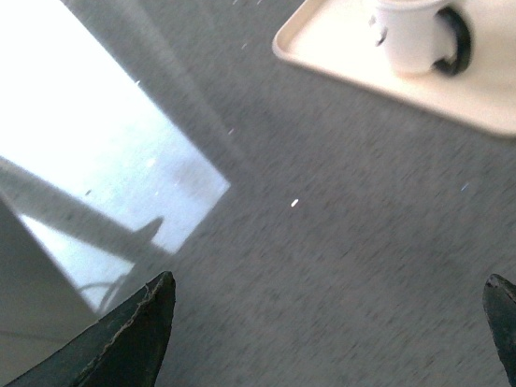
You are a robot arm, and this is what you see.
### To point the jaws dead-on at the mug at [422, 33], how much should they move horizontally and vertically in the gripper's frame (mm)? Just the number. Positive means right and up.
+98, +35

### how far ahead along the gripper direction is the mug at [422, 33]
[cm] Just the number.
27.6

